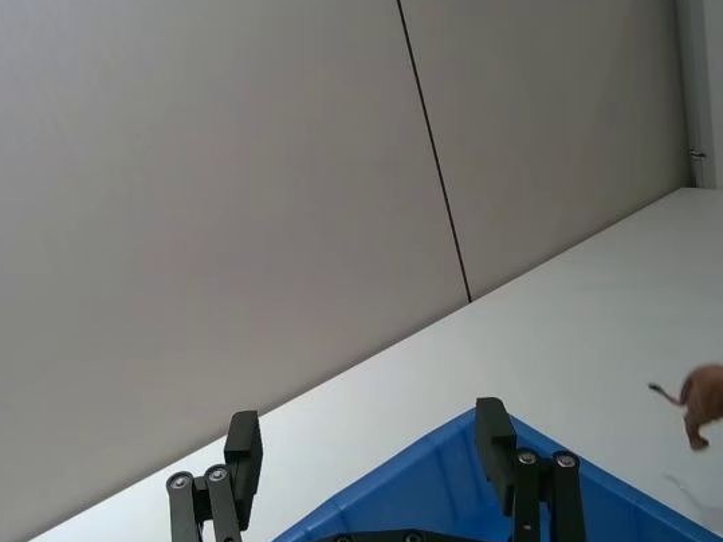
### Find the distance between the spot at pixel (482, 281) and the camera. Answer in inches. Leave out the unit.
26.5

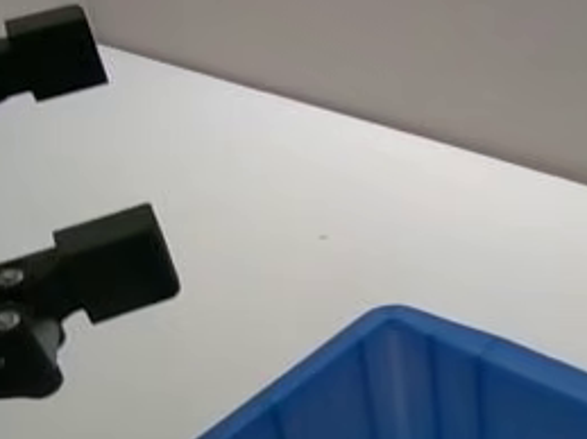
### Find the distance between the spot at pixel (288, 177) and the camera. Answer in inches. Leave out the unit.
24.2

